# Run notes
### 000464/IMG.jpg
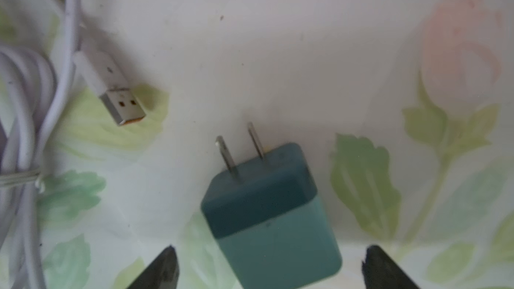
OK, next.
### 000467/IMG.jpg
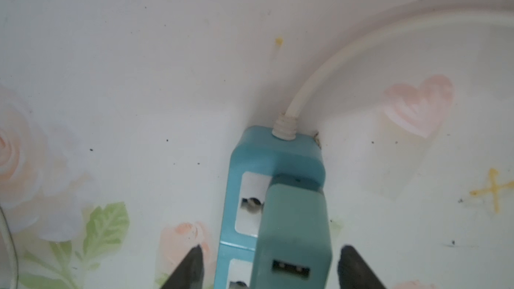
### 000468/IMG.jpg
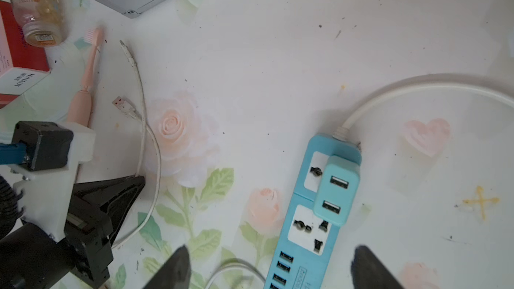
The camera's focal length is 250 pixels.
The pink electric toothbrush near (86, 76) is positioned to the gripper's left.
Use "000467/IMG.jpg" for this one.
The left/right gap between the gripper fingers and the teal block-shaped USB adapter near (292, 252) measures 0.6cm right.
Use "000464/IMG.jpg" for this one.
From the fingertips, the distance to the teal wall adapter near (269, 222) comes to 1.4cm.
